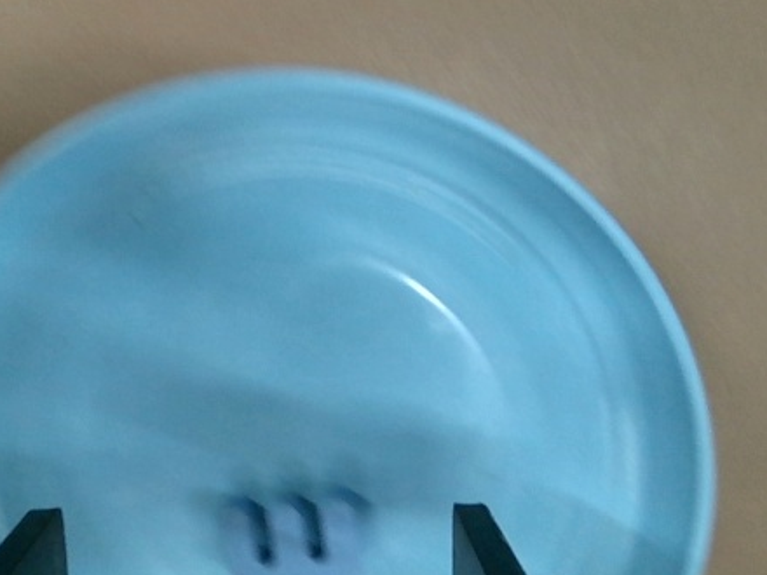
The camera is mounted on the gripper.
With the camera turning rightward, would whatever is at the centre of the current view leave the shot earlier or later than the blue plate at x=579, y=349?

earlier

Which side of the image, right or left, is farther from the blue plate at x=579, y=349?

left

